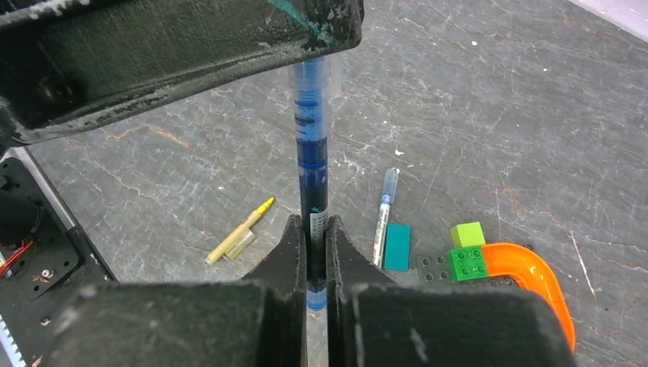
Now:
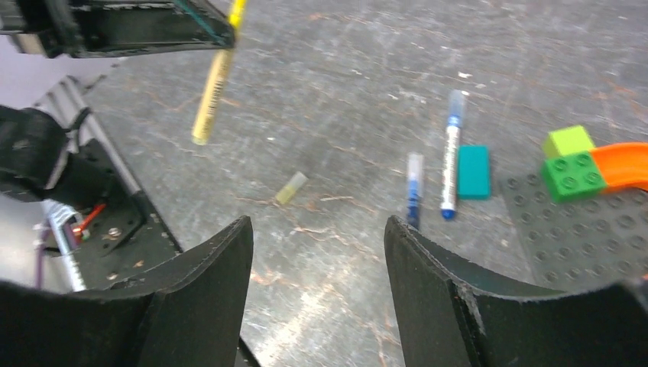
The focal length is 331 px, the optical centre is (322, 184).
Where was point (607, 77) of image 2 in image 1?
[502, 176]
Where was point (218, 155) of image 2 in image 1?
[165, 198]
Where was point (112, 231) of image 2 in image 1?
[45, 272]
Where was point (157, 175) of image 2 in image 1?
[96, 211]
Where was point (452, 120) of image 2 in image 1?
[385, 198]
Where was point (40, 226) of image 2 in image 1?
out of view
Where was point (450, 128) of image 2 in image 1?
[383, 205]
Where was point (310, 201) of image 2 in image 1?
[257, 257]
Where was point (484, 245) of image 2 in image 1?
hidden
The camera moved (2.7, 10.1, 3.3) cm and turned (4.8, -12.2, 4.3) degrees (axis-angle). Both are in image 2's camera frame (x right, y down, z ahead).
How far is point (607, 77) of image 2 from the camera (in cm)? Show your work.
In image 1: (502, 176)
Lens distortion: small
Corrected for the turn = (502, 176) rotated by (-4.8, 12.2, -4.3) degrees = (607, 186)
Shift in y = 186 - 77 = 109 px
Pixels from centre = 186 - 184 = 2 px
Depth = (focal length × move down - pixels from centre × move ahead) / shift = (331 × 10.1 - 2 × 3.3) / 109 = (3343.1 - 6.6) / 109 = 3336.5 / 109 = 30.6 cm
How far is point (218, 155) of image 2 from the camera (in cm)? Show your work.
In image 1: (165, 198)
Lens distortion: small
Corrected for the turn = (165, 198) rotated by (-4.8, 12.2, -4.3) degrees = (246, 232)
Shift in y = 232 - 155 = 77 px
Pixels from centre = 232 - 184 = 48 px
Depth = (focal length × move down - pixels from centre × move ahead) / shift = (331 × 10.1 - 48 × 3.3) / 77 = (3343.1 - 158.4) / 77 = 3184.7 / 77 = 41.4 cm
